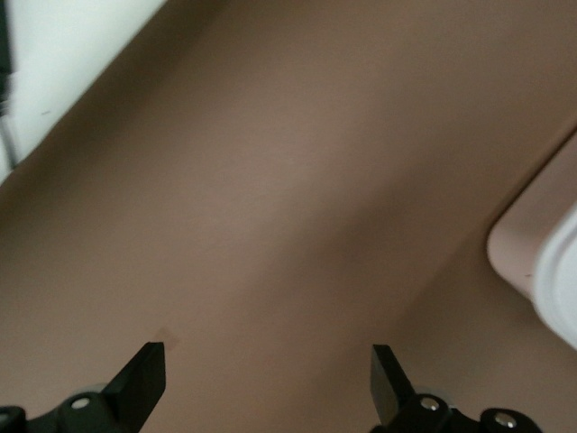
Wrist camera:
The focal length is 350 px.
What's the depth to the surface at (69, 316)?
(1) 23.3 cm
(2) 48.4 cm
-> (2)
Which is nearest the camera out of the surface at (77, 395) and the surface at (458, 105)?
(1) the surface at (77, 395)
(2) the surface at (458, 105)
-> (1)
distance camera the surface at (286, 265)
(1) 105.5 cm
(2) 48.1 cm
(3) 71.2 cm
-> (2)
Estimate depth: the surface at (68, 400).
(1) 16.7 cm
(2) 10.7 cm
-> (2)
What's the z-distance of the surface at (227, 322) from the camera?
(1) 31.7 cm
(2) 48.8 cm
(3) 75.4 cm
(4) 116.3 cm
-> (2)
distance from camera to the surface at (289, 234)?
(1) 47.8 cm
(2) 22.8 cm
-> (1)
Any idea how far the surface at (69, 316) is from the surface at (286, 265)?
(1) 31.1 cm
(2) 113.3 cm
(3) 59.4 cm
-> (1)
